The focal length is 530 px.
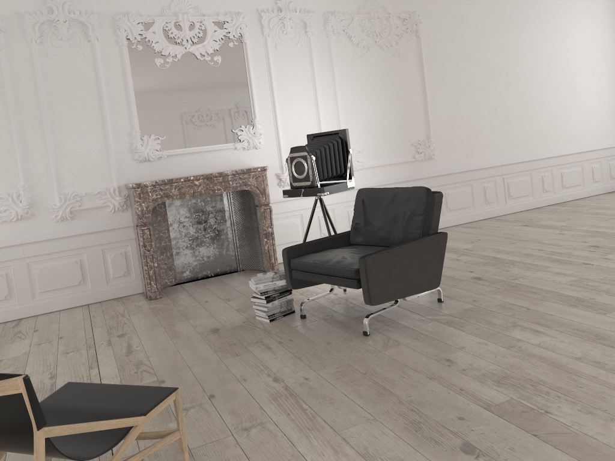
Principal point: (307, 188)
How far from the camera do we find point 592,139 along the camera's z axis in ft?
29.4

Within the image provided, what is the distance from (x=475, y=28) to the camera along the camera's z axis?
7891 millimetres

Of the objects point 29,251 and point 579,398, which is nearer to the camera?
point 579,398

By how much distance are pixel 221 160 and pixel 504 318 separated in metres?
3.74

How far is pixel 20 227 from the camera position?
216 inches

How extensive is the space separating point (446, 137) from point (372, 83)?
1431 millimetres

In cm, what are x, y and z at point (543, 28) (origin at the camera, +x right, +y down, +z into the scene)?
(376, -254, 846)

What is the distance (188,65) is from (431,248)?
3.65 meters

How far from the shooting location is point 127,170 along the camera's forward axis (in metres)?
5.90

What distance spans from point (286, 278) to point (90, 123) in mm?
2935

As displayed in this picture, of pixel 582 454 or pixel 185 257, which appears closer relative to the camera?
pixel 582 454

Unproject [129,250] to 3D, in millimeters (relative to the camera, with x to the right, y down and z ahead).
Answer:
(-1984, 697, 5914)

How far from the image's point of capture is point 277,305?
443 cm

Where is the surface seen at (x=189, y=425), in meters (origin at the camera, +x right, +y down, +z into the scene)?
(-0.62, 1.26, 2.81)

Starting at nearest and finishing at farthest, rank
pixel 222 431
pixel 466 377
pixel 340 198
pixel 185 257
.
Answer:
1. pixel 222 431
2. pixel 466 377
3. pixel 185 257
4. pixel 340 198

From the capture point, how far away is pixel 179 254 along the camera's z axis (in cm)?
626

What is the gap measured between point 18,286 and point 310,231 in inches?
132

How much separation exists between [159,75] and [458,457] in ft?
16.6

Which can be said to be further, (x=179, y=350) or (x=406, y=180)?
(x=406, y=180)

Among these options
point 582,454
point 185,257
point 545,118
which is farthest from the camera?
point 545,118

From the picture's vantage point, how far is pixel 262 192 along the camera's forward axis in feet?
19.9

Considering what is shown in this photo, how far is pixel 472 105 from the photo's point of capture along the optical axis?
25.9 feet

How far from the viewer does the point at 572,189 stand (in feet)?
28.8
